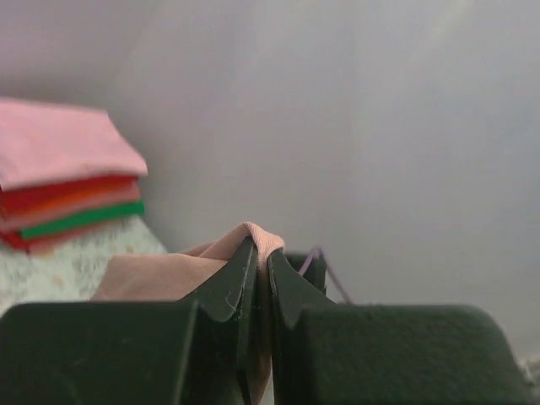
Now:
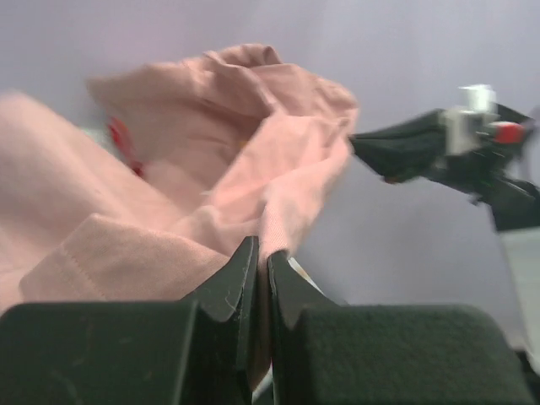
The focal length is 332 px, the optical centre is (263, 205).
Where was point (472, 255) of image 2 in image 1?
hidden
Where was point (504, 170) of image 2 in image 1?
hidden
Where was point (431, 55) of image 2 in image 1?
[373, 126]
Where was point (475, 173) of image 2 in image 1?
hidden
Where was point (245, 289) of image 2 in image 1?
on the gripper
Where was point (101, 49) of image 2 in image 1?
out of view
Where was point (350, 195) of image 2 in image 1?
hidden
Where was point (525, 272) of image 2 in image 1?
out of view
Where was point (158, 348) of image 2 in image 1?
on the gripper
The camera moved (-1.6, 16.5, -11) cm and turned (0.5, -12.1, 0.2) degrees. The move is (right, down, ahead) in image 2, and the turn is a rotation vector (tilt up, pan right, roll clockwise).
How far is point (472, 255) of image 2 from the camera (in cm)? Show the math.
Same point in image 1: hidden, so can't triangulate
Depth by eye: about 73.5 cm
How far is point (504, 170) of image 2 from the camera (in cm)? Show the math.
Same point in image 1: hidden, so can't triangulate
Depth by eye: about 37.1 cm
